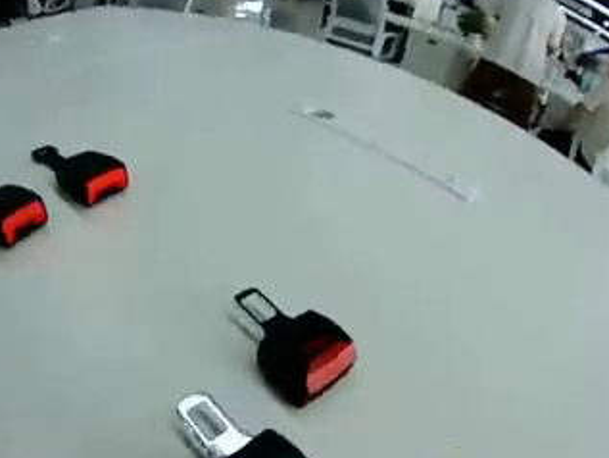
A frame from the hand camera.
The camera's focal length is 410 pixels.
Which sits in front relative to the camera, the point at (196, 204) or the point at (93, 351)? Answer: point at (93, 351)
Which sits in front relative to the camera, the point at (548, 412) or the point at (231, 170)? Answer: point at (548, 412)
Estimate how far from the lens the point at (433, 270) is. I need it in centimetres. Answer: 38
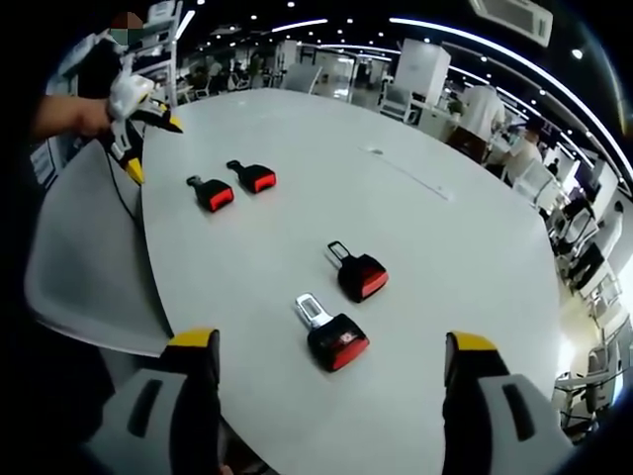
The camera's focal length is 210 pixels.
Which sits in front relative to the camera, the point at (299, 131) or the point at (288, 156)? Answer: point at (288, 156)
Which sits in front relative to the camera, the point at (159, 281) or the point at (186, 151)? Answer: point at (159, 281)
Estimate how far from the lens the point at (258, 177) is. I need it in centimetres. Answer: 34
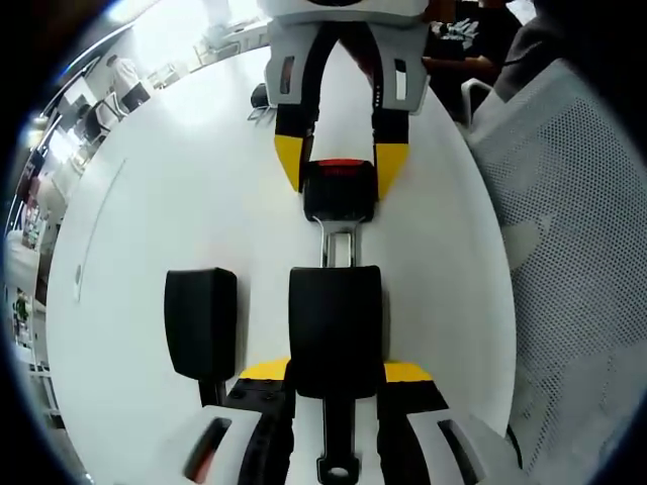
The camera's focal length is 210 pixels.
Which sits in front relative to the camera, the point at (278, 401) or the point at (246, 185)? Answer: point at (278, 401)
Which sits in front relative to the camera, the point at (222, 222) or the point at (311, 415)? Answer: point at (311, 415)
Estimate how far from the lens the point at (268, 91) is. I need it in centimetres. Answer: 10
